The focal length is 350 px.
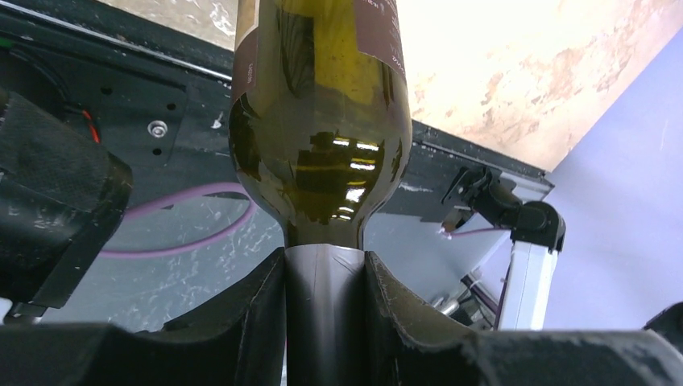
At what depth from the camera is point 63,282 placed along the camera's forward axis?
0.454 feet

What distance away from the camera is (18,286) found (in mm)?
126

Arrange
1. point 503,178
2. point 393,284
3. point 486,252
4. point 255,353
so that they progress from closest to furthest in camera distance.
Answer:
point 255,353
point 393,284
point 503,178
point 486,252

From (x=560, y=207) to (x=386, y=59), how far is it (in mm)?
810

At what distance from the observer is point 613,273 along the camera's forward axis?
697 millimetres

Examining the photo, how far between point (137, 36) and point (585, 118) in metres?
0.744

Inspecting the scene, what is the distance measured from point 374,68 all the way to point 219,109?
197 millimetres

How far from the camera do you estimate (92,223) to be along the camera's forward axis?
144mm

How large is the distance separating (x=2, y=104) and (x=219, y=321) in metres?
0.129

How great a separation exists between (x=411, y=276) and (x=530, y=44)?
18.17 inches

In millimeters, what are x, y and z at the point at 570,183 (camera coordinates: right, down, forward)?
(502, -24, 770)

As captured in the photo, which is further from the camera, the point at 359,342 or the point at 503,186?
the point at 503,186

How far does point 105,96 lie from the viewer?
0.232 m

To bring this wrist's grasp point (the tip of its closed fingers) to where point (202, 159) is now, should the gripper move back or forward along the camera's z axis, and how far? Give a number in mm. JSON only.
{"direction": "forward", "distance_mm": 152}

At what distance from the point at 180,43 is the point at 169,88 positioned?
1.30 inches

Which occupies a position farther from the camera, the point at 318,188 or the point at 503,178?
the point at 503,178

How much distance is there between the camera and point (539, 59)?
1.518 ft

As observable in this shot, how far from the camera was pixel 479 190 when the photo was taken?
588 mm

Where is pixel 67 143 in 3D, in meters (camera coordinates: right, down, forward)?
(-0.117, -0.021, 0.144)

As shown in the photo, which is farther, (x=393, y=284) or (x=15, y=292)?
(x=15, y=292)

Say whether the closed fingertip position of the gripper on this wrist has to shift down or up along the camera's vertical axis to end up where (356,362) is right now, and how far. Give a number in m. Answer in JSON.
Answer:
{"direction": "down", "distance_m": 0.028}

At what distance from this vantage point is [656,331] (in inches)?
16.35

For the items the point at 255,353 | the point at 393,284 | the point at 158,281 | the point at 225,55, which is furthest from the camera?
the point at 158,281

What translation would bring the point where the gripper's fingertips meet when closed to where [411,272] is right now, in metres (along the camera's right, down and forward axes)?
(0.138, 0.132, 0.549)

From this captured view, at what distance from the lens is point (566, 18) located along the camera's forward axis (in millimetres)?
436

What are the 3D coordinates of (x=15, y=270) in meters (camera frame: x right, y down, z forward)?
(-0.120, 0.028, 0.125)

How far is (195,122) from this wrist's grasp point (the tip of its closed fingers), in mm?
191
